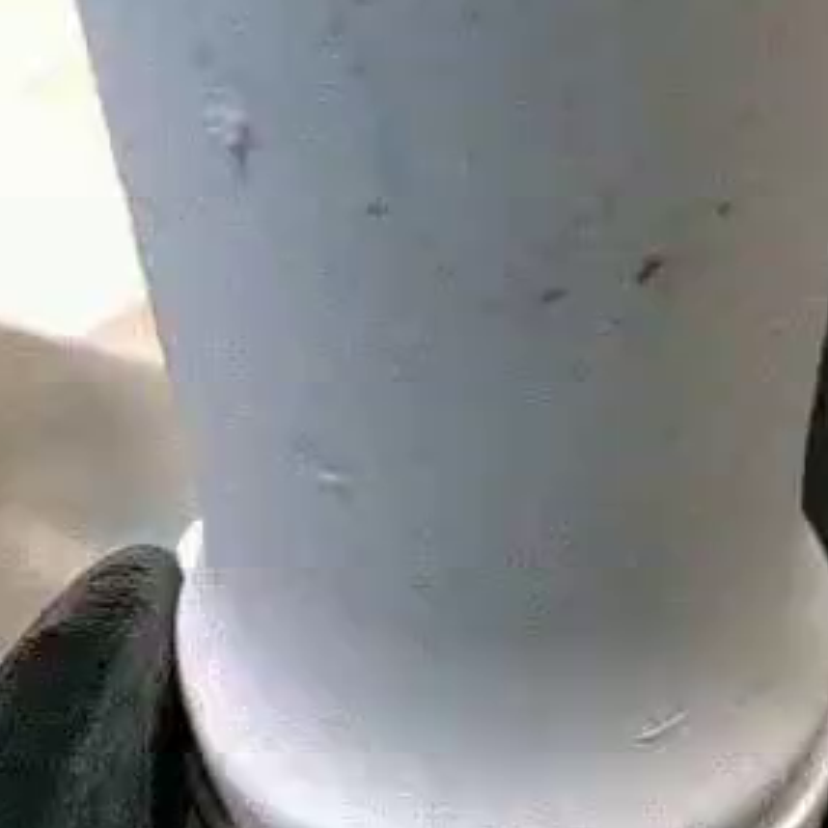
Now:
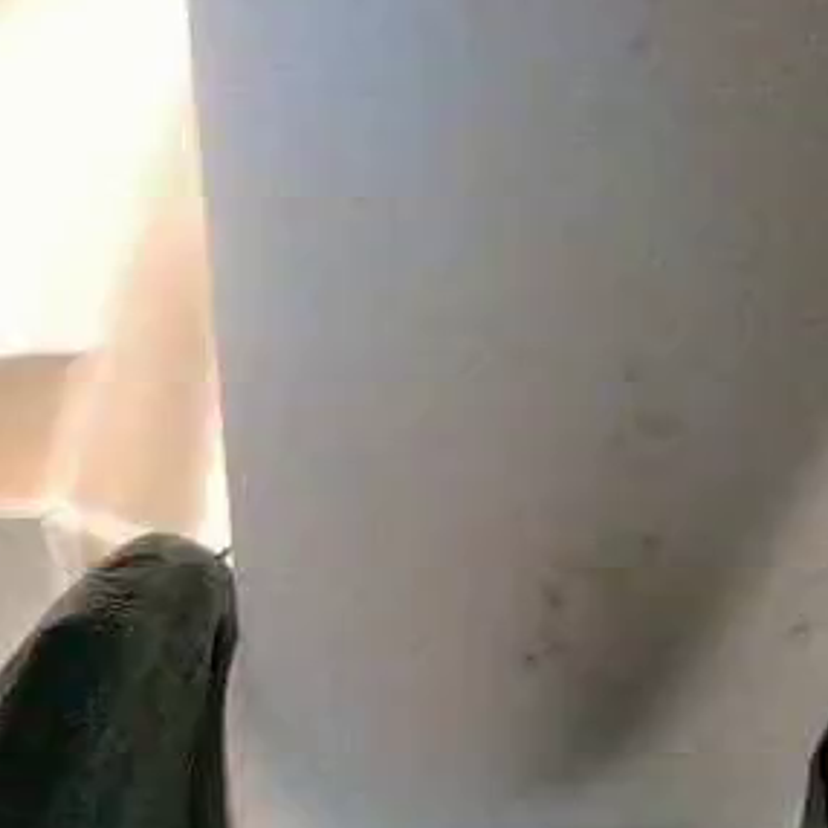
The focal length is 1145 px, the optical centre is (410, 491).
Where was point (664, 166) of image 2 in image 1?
out of view
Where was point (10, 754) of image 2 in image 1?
on the gripper
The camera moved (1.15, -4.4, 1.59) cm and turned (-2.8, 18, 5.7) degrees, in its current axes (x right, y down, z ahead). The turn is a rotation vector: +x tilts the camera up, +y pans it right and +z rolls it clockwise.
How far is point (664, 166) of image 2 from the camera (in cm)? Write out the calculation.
In image 1: out of view, so can't triangulate
Depth by eye: about 4.3 cm
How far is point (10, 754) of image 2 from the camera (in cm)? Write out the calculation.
In image 1: it moves with the camera, so can't triangulate
Depth by eye: about 6.7 cm
